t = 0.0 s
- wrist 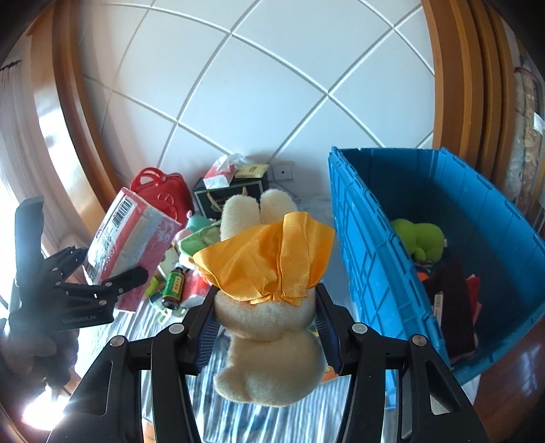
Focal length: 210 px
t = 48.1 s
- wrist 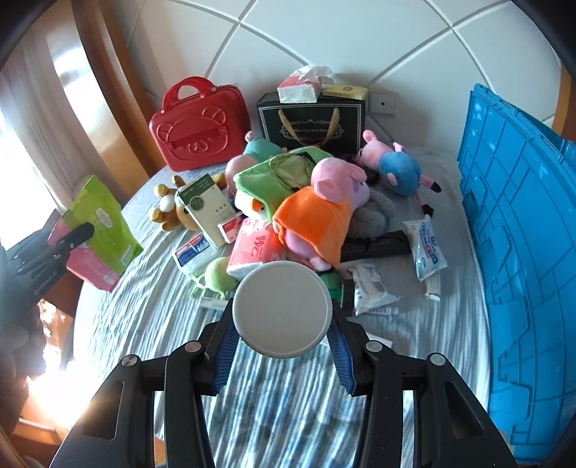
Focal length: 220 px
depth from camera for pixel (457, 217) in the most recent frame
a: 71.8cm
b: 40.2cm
b: 40.2cm
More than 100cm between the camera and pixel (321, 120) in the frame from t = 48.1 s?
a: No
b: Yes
a: No
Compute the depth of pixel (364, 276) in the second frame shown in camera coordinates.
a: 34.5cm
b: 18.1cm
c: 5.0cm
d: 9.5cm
a: 34.5cm
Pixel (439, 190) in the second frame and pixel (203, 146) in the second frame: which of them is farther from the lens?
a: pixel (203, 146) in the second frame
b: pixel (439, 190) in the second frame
a: pixel (203, 146) in the second frame
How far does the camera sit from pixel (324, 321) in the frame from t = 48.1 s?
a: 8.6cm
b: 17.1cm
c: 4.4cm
a: 8.6cm
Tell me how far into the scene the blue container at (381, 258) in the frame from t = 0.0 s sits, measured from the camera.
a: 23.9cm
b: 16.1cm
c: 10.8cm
a: 23.9cm
